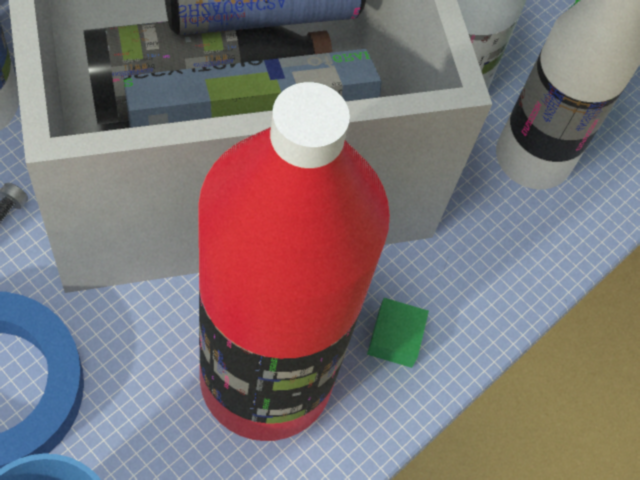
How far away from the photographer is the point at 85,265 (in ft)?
2.14

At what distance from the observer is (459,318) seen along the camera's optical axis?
0.70 meters

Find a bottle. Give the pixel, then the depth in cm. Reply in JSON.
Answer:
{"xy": [285, 265], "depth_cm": 43.6}

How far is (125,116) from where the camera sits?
0.71 meters

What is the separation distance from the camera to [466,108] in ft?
1.90

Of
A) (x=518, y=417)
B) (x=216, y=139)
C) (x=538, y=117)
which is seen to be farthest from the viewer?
(x=518, y=417)

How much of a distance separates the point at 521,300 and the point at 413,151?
0.547 ft

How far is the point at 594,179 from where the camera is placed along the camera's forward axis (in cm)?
76.9

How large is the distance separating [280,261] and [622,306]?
130.4 cm

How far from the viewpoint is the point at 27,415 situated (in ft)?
2.11

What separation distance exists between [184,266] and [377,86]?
17.7 cm

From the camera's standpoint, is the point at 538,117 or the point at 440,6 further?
the point at 538,117

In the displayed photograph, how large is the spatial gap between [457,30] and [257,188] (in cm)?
23.3

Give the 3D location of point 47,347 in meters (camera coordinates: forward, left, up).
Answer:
(0.640, 0.172, -0.068)

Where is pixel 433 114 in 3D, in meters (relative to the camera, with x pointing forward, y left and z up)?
(0.577, -0.064, 0.071)

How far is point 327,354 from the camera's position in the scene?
1.745 feet

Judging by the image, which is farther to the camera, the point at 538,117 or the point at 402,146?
the point at 538,117

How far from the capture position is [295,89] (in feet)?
1.31
